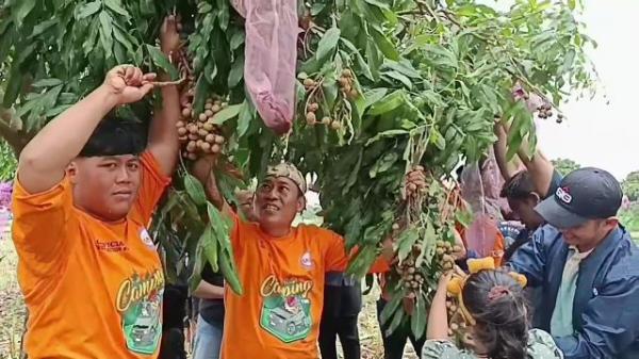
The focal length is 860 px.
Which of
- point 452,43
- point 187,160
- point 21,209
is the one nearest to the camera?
point 21,209

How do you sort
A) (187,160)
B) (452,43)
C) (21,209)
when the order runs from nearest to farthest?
(21,209), (187,160), (452,43)

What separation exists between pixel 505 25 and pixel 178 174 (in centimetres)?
102

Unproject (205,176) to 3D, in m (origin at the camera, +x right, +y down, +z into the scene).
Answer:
(-0.22, -0.01, 1.62)

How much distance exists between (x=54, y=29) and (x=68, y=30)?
1.8 inches

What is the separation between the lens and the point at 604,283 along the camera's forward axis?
1920 mm

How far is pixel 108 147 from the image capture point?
153 centimetres

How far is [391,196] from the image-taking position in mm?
1850

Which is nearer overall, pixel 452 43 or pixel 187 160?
pixel 187 160

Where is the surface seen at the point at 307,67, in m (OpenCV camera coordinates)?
(-0.02, -0.19, 1.46)

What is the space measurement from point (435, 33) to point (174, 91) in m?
0.65

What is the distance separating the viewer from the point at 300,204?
2.13 m

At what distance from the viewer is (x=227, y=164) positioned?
1634mm

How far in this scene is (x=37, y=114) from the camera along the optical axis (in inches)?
57.2

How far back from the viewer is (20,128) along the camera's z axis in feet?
6.39

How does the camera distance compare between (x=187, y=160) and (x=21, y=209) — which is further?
(x=187, y=160)

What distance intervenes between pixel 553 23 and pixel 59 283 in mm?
1459

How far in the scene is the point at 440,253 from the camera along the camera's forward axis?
1806 mm

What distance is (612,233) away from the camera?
199 centimetres

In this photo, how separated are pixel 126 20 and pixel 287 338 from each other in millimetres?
899

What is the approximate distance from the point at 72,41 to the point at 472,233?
1.15m

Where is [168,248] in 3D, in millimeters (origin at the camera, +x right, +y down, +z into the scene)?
(-317, 146, 1802)

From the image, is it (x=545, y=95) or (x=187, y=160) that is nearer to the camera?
(x=187, y=160)
